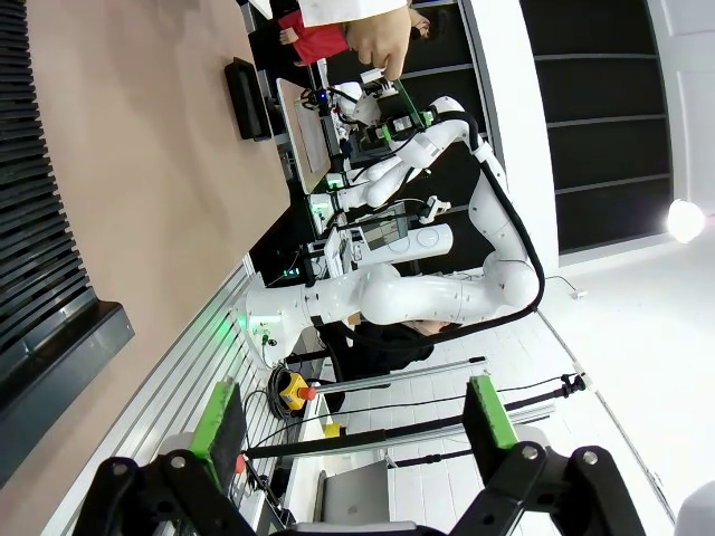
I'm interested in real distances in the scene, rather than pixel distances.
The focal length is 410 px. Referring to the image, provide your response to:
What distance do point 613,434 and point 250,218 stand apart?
3.051m

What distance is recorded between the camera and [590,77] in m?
4.069

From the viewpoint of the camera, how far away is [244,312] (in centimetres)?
95.3

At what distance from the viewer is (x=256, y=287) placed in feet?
3.325

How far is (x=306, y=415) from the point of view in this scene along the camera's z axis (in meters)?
1.146

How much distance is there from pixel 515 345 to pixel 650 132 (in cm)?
358.8

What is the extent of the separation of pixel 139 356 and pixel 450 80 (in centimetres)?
468.8

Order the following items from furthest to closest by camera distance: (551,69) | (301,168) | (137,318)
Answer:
(551,69) → (301,168) → (137,318)

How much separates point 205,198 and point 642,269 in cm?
535.4

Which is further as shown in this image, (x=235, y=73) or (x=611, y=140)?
(x=611, y=140)

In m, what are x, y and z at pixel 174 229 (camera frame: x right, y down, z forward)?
(-0.229, -0.056, 0.473)

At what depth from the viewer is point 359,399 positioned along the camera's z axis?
3.754m

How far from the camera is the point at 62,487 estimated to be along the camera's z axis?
209 millimetres

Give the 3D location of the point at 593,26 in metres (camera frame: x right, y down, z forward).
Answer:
(2.980, -3.117, 3.769)

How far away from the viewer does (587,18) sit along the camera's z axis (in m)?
3.740

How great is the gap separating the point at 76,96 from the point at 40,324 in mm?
232

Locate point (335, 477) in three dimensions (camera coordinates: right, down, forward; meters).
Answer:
(-0.065, 0.627, 1.140)

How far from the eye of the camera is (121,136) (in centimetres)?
37.5

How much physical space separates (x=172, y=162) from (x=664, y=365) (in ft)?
12.941

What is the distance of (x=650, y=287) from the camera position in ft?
12.748

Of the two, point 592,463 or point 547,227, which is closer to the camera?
point 592,463

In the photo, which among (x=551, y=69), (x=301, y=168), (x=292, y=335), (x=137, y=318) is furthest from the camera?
(x=551, y=69)

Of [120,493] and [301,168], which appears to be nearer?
[120,493]
